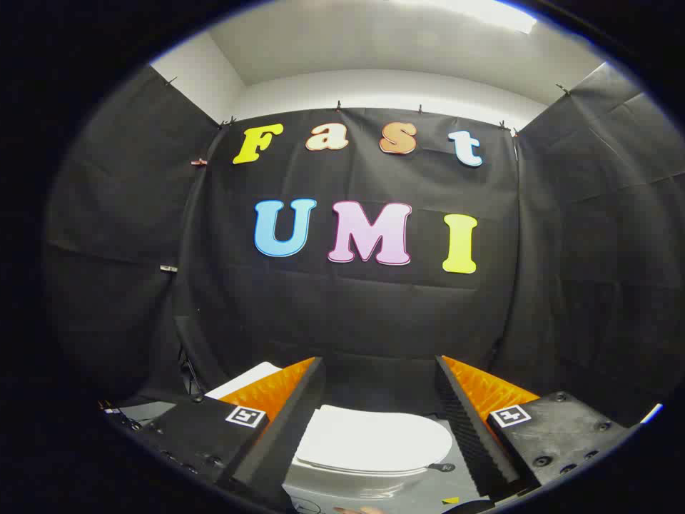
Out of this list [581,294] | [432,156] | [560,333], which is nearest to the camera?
[581,294]

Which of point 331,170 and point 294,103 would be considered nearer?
point 331,170

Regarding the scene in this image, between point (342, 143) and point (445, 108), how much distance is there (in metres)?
0.809

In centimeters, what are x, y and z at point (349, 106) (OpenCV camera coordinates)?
(-1.3, -115.0, 125.5)

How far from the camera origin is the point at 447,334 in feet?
2.773

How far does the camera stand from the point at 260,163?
3.821 feet

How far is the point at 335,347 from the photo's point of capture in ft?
2.939

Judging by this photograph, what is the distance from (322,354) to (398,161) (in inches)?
42.97

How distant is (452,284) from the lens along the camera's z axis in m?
0.878

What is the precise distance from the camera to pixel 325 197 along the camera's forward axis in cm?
104.8

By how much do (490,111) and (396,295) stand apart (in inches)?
65.28

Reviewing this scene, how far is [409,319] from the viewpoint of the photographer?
0.871m

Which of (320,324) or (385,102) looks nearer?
(320,324)

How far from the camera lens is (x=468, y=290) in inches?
34.11

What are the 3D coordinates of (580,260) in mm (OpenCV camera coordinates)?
(911, 0, 556)

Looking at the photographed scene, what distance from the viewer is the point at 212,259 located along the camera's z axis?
3.522 feet

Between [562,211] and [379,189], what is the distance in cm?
87.6
